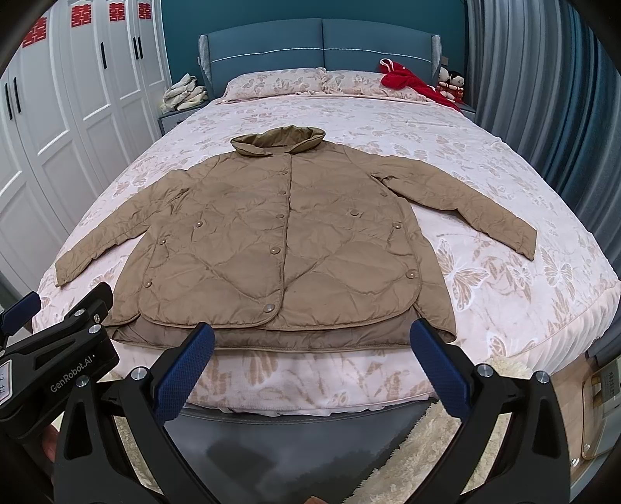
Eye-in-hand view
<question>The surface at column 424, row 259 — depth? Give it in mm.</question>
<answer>325</answer>
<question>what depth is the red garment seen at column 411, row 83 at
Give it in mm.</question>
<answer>1212</answer>
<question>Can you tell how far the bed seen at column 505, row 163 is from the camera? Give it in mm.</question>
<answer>655</answer>
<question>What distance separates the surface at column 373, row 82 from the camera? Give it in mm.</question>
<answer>1231</answer>
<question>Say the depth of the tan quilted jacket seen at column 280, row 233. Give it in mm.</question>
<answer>347</answer>
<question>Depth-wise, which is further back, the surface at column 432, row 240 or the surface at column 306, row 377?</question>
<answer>surface at column 432, row 240</answer>
